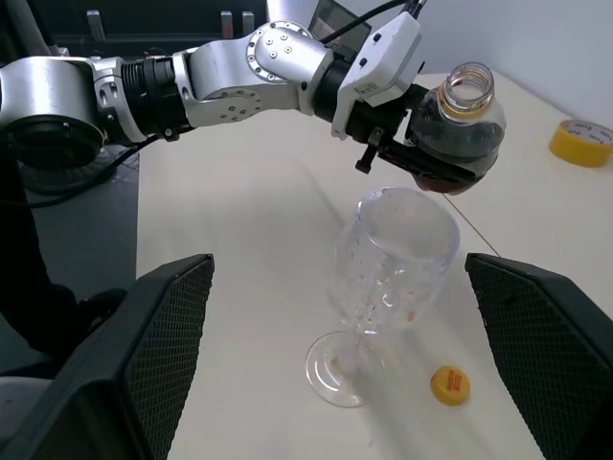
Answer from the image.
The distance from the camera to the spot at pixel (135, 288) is 0.07 meters.
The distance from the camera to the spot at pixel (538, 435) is 0.07 meters.
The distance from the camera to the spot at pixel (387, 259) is 0.20 meters.
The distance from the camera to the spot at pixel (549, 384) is 0.07 meters.
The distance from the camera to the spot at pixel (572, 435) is 0.06 meters.
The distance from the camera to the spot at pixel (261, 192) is 0.49 meters.
